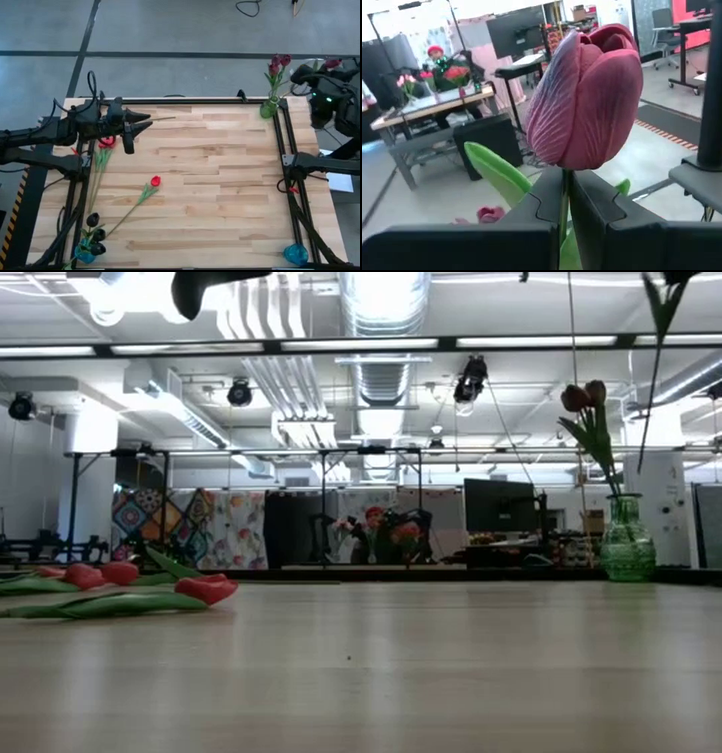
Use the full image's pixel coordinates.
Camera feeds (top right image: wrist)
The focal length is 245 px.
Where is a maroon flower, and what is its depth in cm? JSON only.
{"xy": [586, 98], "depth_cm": 8.2}
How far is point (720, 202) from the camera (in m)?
0.44
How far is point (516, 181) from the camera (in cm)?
12.1
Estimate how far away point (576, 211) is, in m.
0.09
